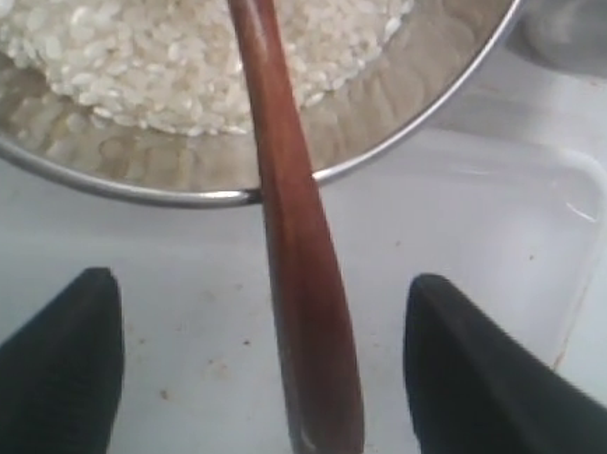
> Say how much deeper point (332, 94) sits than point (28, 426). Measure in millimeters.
76
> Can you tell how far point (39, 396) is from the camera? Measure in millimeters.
82
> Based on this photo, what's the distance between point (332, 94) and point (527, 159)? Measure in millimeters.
133
